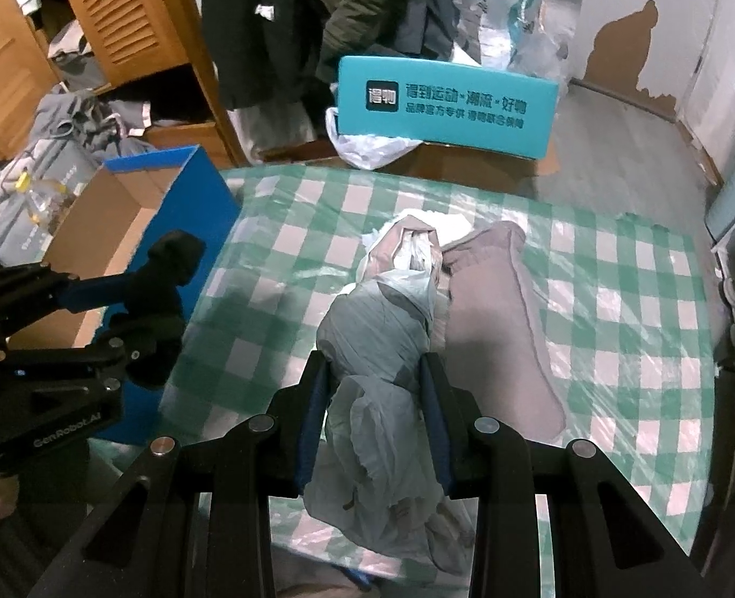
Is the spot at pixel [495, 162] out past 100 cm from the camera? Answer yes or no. No.
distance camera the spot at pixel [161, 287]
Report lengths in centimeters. 16.3 cm, roughly.
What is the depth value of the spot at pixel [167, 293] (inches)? Close to 6.5 in.
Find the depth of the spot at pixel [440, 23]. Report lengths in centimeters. 35.4 cm from the camera.
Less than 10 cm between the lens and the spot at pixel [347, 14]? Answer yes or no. No.
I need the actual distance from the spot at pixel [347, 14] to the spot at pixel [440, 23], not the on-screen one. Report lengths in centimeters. 13.8 cm
